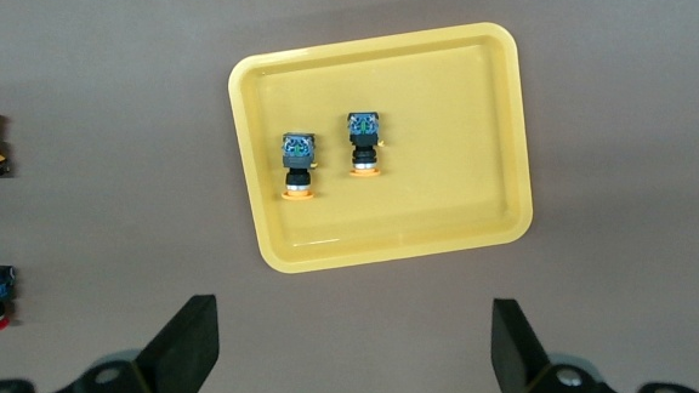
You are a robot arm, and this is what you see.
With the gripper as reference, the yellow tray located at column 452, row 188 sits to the right.
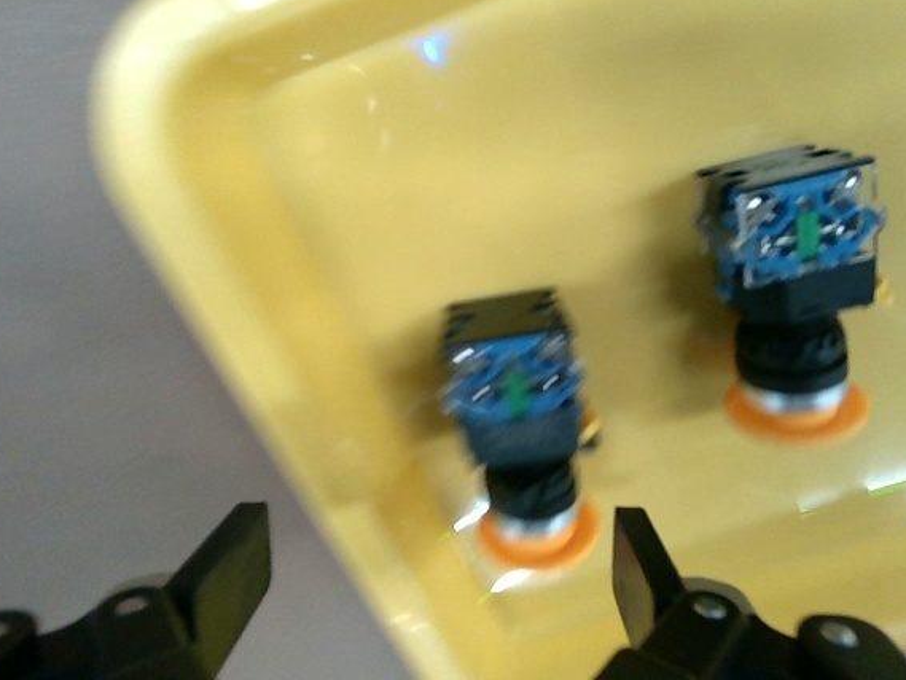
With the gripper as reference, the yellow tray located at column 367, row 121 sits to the left.
